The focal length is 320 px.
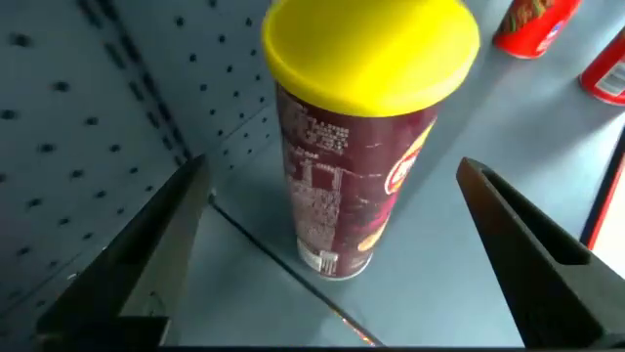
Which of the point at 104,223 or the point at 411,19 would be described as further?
the point at 104,223

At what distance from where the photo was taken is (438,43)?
0.105 metres

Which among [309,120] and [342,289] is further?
[342,289]

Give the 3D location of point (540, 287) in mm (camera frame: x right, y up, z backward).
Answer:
(58, -26, -83)

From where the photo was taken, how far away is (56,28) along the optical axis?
6.09 inches

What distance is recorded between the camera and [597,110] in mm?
372

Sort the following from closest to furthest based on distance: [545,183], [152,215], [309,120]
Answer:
[152,215]
[309,120]
[545,183]

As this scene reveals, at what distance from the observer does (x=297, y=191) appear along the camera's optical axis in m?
0.166

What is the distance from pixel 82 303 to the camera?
0.223 feet

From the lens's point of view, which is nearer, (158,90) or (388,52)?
(388,52)

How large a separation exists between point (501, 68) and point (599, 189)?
0.186 metres

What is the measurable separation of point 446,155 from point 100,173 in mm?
307

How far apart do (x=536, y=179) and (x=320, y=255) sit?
24.3 centimetres

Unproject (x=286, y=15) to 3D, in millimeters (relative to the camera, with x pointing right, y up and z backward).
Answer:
(-9, 59, -112)

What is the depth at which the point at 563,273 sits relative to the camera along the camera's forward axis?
77 millimetres

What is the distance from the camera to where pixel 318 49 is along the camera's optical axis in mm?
105

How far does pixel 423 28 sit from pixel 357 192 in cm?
6.9

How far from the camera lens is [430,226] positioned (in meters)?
0.294

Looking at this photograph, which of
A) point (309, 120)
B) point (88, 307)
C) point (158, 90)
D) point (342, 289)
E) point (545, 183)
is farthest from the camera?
point (545, 183)

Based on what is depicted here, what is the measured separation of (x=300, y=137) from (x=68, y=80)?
13.8 centimetres

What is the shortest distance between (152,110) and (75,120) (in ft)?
0.152

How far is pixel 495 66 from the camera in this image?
417 mm

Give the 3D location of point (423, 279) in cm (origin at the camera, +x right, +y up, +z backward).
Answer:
(9.1, -7.8, -26.9)
